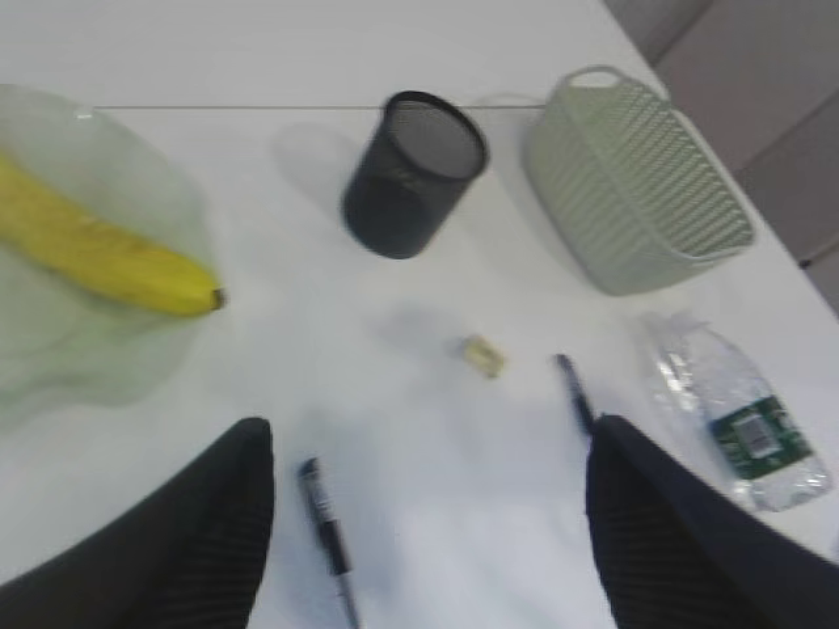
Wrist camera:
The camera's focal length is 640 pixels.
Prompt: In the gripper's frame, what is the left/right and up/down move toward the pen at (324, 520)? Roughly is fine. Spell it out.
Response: six centimetres left; nineteen centimetres down

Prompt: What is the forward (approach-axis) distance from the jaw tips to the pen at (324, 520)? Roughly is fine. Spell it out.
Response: twenty-one centimetres

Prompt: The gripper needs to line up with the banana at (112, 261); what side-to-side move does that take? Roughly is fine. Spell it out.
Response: seventeen centimetres left

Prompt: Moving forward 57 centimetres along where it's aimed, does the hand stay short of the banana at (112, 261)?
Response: no

